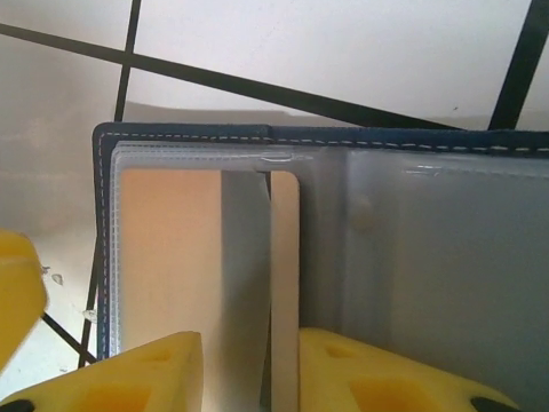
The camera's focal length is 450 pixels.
### Should the robot move its gripper left or right to get away from the wallet seen at x=469, y=286?
left

### Gripper fixed: must the tan card seen at x=166, y=252 move left to align with it? Return a boolean.
false

